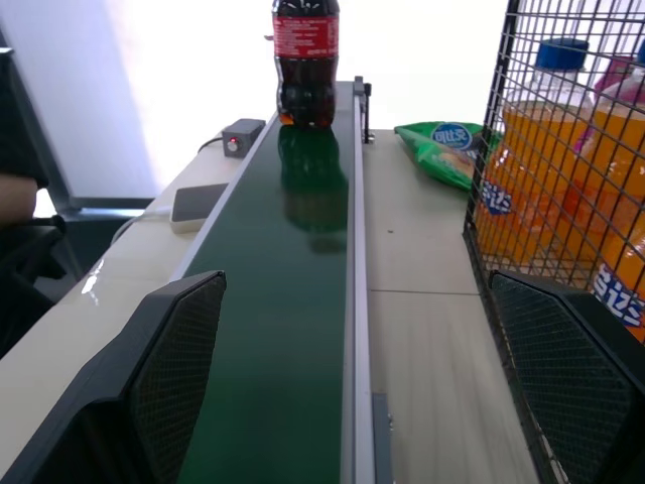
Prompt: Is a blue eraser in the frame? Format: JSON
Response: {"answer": false}

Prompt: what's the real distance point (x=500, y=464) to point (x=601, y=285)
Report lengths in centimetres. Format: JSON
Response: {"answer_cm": 10.5}

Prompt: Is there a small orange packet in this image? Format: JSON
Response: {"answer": false}

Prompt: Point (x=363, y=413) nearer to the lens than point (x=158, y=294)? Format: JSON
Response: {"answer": false}

